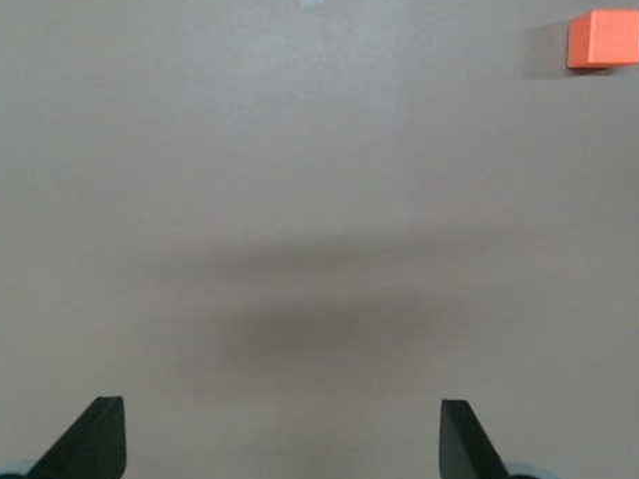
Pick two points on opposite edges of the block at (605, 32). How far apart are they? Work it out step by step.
Physical size ≈ 5.5 cm
Edges: (605, 8), (605, 68)
Apparent size = 68 - 8 = 60 px
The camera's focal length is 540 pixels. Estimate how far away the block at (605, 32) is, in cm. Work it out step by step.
Distance from the camera = focal length * physical size / apparent size = 540 * 5.5 / 60 = 49.5 cm
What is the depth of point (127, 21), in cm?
55.0
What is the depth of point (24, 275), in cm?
59.3
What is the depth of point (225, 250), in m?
0.586
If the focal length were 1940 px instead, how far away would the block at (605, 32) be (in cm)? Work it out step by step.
Distance from the camera = focal length * physical size / apparent size = 1940 * 5.5 / 60 = 177.8 cm
